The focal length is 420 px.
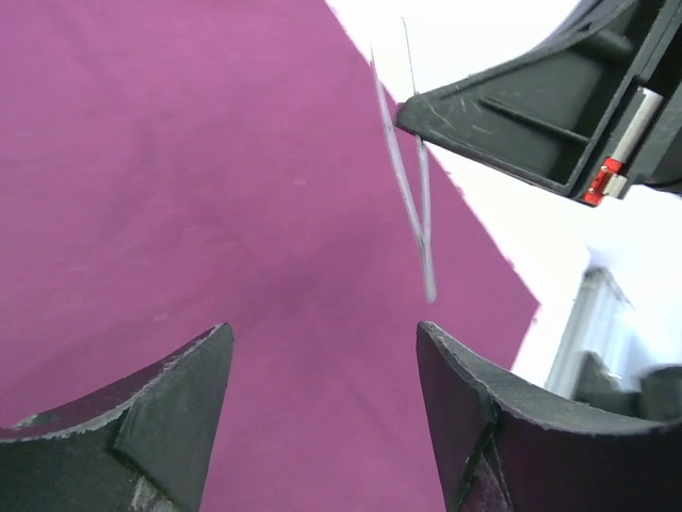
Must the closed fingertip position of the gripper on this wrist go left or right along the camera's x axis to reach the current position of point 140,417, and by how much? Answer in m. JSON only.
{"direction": "left", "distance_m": 0.032}

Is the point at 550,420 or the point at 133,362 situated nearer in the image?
the point at 550,420

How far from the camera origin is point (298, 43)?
0.46 m

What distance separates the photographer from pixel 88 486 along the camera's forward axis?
63mm

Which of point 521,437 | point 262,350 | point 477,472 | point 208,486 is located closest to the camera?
point 521,437

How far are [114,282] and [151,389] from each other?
20.9cm

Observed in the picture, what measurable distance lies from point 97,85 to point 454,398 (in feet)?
1.10

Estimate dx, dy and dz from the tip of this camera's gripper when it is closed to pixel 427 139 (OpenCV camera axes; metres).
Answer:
(0.045, -0.079, 0.042)

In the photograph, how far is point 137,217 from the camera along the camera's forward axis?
288 millimetres

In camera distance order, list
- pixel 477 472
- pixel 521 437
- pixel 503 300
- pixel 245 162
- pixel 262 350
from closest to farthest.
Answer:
pixel 521 437 → pixel 477 472 → pixel 262 350 → pixel 245 162 → pixel 503 300

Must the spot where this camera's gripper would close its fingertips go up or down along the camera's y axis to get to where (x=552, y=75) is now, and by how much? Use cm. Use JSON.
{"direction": "up", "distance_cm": 10.5}

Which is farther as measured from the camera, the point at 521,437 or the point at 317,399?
the point at 317,399

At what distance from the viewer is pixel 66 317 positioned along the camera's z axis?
244 mm

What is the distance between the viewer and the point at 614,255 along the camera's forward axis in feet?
2.29

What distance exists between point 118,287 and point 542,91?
265 millimetres

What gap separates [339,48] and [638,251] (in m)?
0.57

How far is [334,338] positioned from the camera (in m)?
0.35

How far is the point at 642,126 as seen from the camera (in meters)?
0.17

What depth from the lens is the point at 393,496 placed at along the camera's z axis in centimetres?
33.0

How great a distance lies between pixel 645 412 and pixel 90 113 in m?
0.59

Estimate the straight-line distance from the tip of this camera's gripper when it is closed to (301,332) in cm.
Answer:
19.1

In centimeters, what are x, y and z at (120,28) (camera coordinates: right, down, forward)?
(-18.3, -18.6, 33.1)

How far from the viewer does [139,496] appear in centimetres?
7.8

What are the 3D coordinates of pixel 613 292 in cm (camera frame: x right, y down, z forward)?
(46.7, 5.9, 72.4)

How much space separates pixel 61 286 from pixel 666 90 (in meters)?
0.32

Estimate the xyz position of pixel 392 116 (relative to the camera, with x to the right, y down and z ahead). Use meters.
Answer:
(0.055, -0.175, 0.509)

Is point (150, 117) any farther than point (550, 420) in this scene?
Yes
